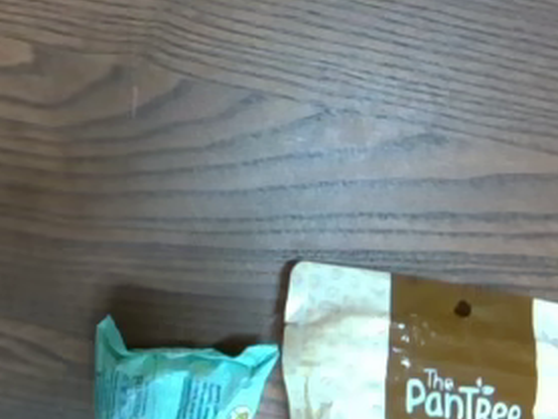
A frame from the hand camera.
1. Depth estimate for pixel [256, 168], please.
About 29.4 cm.
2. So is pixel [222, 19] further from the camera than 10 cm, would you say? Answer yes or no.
Yes.
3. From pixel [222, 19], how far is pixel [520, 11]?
About 13.4 cm.
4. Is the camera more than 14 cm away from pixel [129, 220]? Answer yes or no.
Yes.
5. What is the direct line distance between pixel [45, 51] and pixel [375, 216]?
About 16.4 cm.
